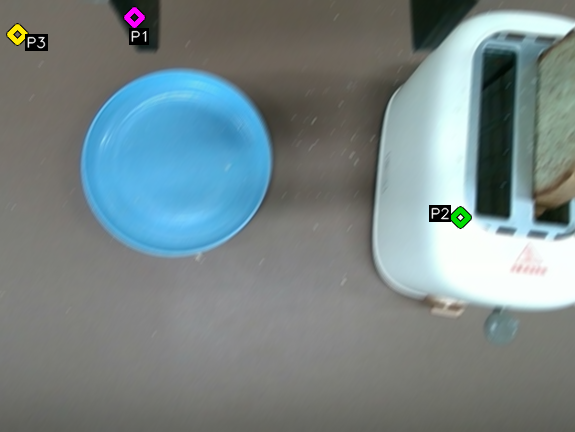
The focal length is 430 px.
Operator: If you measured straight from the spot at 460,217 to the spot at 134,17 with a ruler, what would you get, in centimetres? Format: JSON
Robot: {"answer_cm": 25.7}
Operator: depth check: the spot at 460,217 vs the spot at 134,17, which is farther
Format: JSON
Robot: {"answer": "spot at 460,217"}
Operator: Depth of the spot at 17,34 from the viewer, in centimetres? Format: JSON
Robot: {"answer_cm": 47.1}
